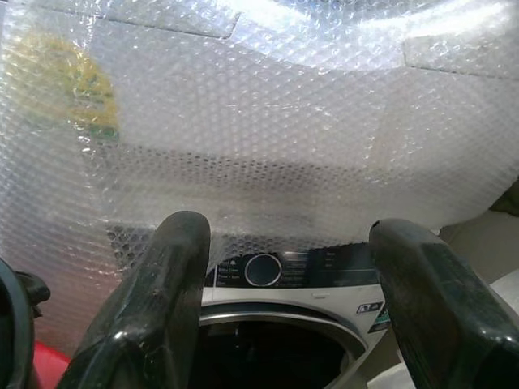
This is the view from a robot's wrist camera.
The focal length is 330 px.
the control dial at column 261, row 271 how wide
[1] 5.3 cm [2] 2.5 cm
[1]
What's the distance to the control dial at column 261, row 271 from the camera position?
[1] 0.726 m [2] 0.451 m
[2]
